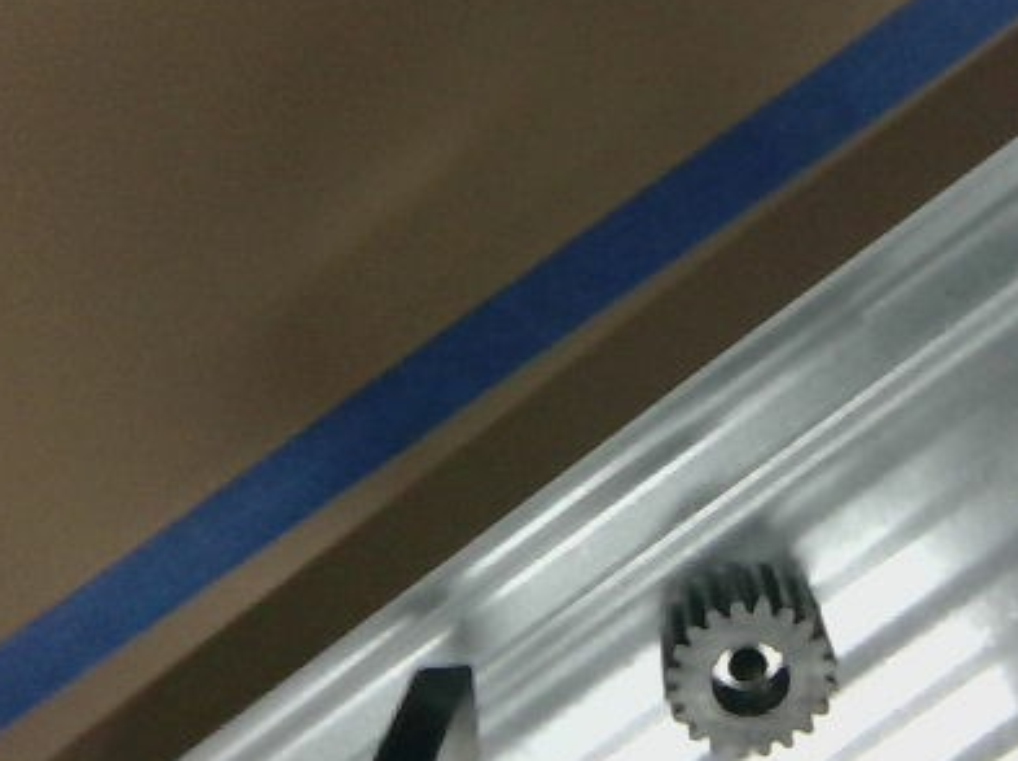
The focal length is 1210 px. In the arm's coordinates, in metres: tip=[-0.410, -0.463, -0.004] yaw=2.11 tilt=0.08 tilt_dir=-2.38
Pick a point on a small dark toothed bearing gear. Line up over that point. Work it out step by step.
Small dark toothed bearing gear: pixel (744, 666)
Going straight down, the gripper lands at: (770, 707)
Error right in the picture ≈ -0.004 m
Error up in the picture ≈ 0.007 m
Picture right, in the arm's axes = (cos(yaw), sin(yaw)) = (cos(2.11), sin(2.11)) = (-0.513, 0.858)
Picture up, in the arm's axes = (-sin(yaw), cos(yaw)) = (-0.858, -0.513)
Move = error right · picture right + error up · picture up = -0.004 · (-0.513, 0.858) + 0.007 · (-0.858, -0.513) = (-0.004, -0.007) m
New position = tip + move = (-0.410, -0.463) + (-0.004, -0.007) = (-0.414, -0.470) m
Distance to move = √((-0.004)² + (-0.007)²) = 0.008 m
Lined up before moving (within 0.02 m)? 0.008 < 0.02, so yes
